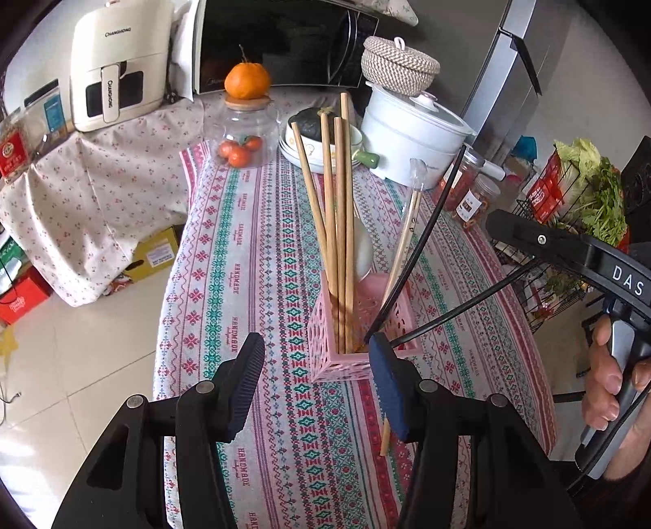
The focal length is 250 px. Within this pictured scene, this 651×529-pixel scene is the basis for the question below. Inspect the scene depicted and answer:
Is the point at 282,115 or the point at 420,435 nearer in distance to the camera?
the point at 420,435

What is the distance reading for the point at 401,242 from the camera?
0.20m

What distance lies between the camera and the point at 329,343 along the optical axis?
6.63 inches

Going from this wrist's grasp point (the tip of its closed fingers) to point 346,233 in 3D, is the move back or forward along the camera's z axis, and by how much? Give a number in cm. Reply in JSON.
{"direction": "forward", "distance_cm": 4.5}

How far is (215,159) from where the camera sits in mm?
418

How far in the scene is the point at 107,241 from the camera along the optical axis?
0.42 m

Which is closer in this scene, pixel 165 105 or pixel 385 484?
pixel 385 484

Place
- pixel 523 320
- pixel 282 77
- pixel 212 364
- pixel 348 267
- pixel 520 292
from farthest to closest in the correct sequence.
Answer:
pixel 520 292, pixel 282 77, pixel 523 320, pixel 212 364, pixel 348 267

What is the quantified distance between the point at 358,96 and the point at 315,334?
2.474ft

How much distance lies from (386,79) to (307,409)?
0.58m

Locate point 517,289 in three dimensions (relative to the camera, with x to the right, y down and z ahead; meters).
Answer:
(0.552, 0.041, 0.527)

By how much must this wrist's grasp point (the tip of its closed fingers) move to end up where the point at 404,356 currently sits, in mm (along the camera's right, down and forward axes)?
(67, 28, 48)

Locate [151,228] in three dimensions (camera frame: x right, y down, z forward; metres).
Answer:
(-0.405, -0.114, 0.505)

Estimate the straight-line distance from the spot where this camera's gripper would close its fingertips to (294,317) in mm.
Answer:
159

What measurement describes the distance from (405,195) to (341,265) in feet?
1.25

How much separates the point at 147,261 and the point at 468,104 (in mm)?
995

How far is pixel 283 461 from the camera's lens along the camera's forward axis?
0.19 metres

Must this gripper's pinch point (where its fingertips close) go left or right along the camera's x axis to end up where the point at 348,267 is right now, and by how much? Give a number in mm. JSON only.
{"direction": "right", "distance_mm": 22}

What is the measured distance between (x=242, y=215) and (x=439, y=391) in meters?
0.35

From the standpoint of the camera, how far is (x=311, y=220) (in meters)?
0.38

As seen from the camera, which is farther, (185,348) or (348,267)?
(185,348)

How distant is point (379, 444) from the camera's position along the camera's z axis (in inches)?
8.42

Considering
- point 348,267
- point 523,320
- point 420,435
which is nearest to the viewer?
point 420,435

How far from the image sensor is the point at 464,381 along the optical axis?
0.894ft

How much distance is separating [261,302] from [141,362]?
0.44 meters

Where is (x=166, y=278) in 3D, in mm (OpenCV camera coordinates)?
(-419, 11, 601)

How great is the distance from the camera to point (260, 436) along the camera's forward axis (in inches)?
7.89
